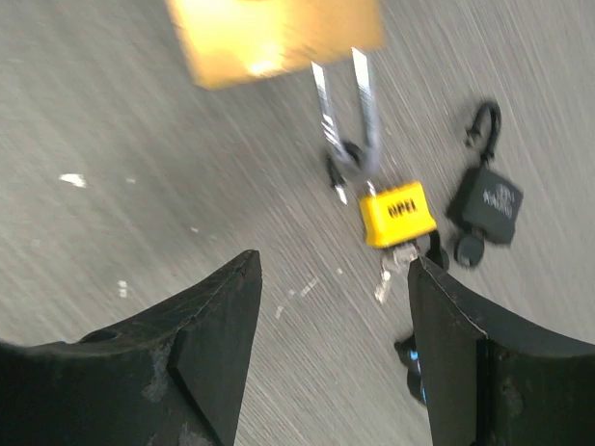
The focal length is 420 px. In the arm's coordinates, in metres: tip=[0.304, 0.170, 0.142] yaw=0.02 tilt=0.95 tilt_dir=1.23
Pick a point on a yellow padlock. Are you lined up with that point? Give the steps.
Yellow padlock: pixel (398, 220)
Where the gripper would land, going straight down: (245, 239)
Gap right in the image ≈ 0.099 m
Gap up in the image ≈ 0.012 m
Image right, in the arm's axes = (cos(yaw), sin(yaw)) = (cos(0.02), sin(0.02)) = (1.000, 0.020)
Image up, in the arm's axes = (-sin(yaw), cos(yaw)) = (-0.020, 1.000)
Move = gap right · image right + gap up · image up = 0.099 · (1.000, 0.020) + 0.012 · (-0.020, 1.000) = (0.099, 0.014) m
New position = tip + move = (0.304, 0.170) + (0.099, 0.014) = (0.403, 0.184) m
Distance to move = √(0.099² + 0.014²) = 0.100 m
Lined up (within 0.02 m)? 0.100 ≥ 0.02, so no
